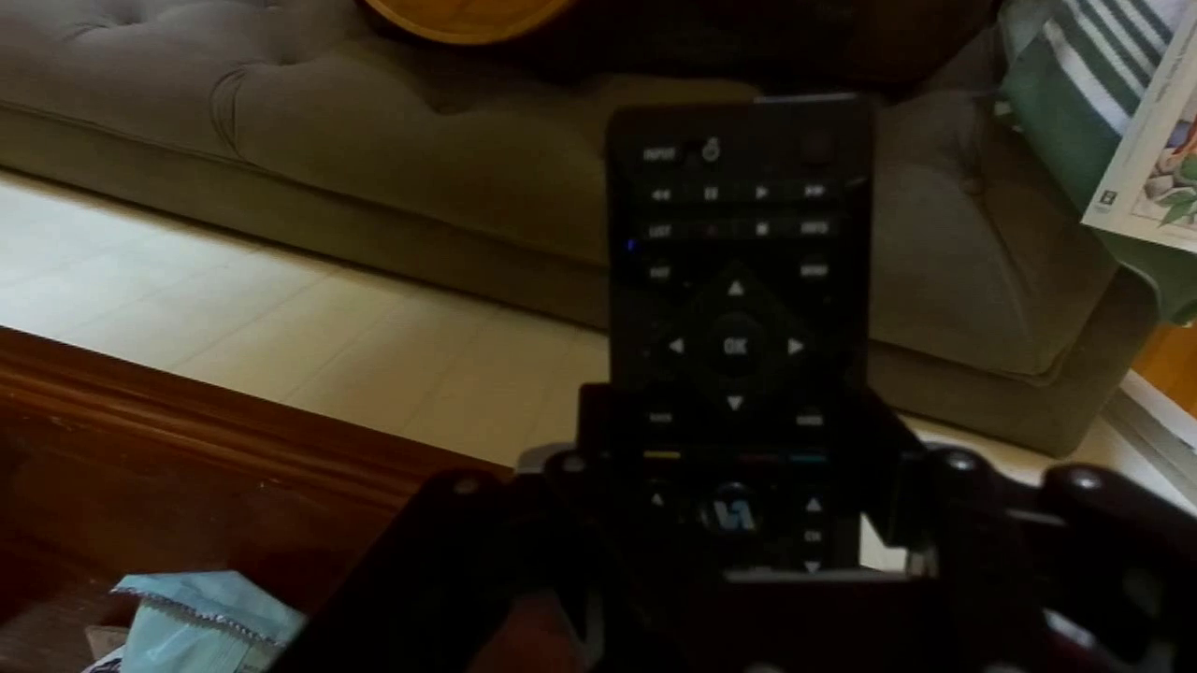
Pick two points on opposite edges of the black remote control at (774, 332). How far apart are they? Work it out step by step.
Physical size ≈ 5.4 cm
Endpoints: (611, 332), (866, 332)
Size in the image = 866 - 611 = 255 px
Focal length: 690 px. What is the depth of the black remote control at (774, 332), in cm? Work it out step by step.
Depth = focal length × physical size / size in the image = 690 × 5.4 / 255 = 14.6 cm
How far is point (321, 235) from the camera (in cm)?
66.5
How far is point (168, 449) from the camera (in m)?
0.31
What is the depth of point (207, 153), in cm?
62.8
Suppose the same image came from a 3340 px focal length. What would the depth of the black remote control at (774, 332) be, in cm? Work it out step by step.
Depth = focal length × physical size / size in the image = 3340 × 5.4 / 255 = 70.7 cm
